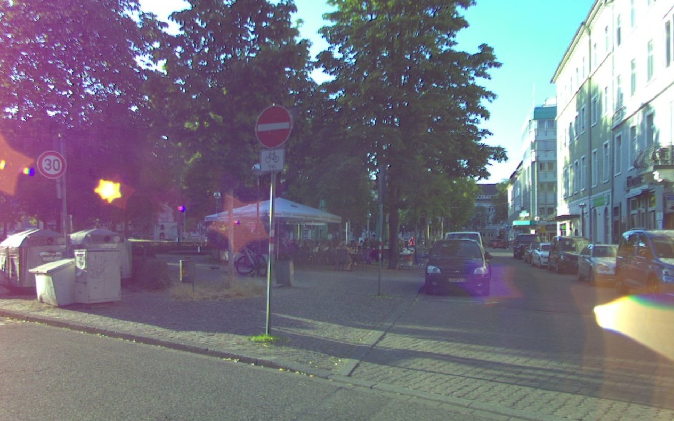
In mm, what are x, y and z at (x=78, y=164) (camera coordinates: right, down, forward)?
(-7887, -1356, 15614)

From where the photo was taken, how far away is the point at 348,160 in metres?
20.1

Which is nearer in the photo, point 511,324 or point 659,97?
point 511,324

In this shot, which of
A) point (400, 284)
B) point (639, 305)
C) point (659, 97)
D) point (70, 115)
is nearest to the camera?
point (639, 305)

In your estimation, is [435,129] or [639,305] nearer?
[639,305]

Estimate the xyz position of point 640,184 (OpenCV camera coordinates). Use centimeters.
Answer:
(1605, -133, 2987)

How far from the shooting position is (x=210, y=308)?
9.96m

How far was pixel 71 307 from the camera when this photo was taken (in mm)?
10182

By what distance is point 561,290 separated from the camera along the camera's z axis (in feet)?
53.8

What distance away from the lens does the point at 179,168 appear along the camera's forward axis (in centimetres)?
1872

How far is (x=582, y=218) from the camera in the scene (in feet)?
143

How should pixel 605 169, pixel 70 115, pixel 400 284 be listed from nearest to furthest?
pixel 70 115 → pixel 400 284 → pixel 605 169

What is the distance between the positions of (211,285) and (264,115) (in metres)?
7.95

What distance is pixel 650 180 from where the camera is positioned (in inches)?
1033

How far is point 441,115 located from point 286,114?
15.9 meters

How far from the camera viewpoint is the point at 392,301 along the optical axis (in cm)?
1241

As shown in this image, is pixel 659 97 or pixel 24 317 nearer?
pixel 24 317

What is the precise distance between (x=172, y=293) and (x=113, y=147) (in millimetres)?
5818

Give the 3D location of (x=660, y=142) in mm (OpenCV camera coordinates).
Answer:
(15250, -3120, 26742)

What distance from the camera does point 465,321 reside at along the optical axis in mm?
9594

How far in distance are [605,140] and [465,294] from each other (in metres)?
27.8

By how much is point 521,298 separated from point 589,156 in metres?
31.6

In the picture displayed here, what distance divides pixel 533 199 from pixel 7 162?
73.4 meters
